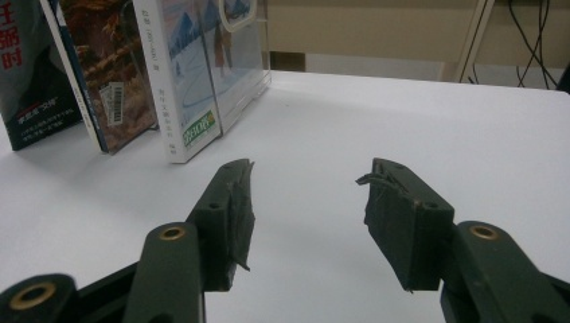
What distance is point x=409, y=50 from the camera at?
Answer: 1413 millimetres.
What's the length of the vector from point x=412, y=22 to point x=409, y=50?
Answer: 130 millimetres.
So how far away from us is point x=412, y=22 in this picture?
Answer: 1333 millimetres.
How much further away from here is point x=539, y=150 than point x=369, y=273?
Answer: 86 millimetres.
Is point x=71, y=245 less than 80 millimetres out from the lens? Answer yes or no.
Answer: No.
In terms of depth, which comes first from the camera: point x=233, y=250 or point x=157, y=159?
Answer: Point x=233, y=250.
Distance, point x=539, y=150 to point x=369, y=273?
Answer: 209 millimetres.
